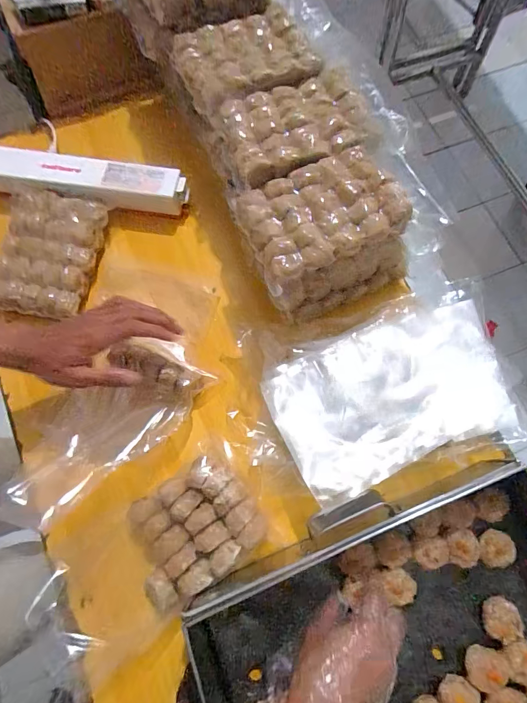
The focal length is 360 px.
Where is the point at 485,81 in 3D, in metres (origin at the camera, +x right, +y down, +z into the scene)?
(1.056, -1.267, 1.702)

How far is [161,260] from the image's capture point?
590 mm

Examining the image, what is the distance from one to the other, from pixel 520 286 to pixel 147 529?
1638 mm

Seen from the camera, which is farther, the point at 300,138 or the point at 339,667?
the point at 300,138

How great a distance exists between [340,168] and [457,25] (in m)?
1.960

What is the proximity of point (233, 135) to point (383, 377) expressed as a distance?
35.2 centimetres

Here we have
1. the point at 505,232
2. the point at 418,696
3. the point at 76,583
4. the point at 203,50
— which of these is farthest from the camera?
the point at 505,232

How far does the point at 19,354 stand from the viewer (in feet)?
1.365

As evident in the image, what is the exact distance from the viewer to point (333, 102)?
48.1 cm

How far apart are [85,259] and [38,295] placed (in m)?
0.081

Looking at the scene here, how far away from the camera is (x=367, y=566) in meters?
0.395

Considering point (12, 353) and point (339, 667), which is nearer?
point (339, 667)

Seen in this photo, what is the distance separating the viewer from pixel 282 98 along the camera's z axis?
48.1 centimetres

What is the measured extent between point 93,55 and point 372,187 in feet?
1.769

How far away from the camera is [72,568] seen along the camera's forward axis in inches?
17.44

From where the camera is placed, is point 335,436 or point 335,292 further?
point 335,292

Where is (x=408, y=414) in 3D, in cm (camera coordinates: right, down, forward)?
(17.6, 7.6, 41.8)

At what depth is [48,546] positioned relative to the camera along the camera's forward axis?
450mm

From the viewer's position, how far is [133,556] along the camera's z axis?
0.450 meters

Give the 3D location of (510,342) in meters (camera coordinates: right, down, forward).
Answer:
(1.010, -0.033, 1.396)

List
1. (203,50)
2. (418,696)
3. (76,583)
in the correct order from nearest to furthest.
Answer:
(418,696)
(76,583)
(203,50)

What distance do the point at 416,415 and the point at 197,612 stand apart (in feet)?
1.024

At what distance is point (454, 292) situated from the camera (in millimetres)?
472
